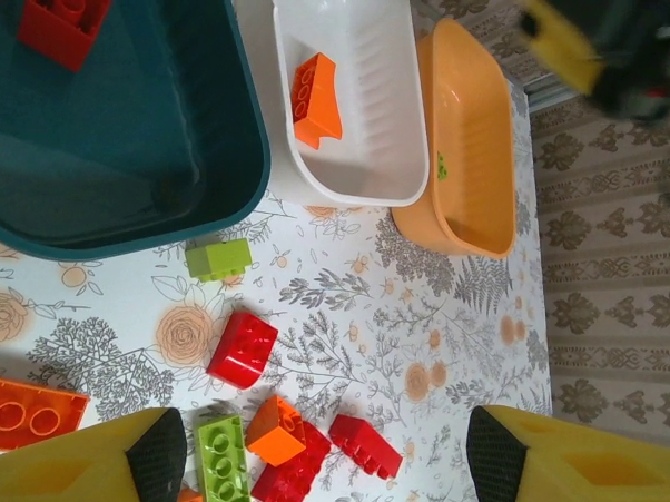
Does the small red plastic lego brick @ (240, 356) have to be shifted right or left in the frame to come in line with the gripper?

right

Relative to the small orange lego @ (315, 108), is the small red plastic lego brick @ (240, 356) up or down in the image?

down

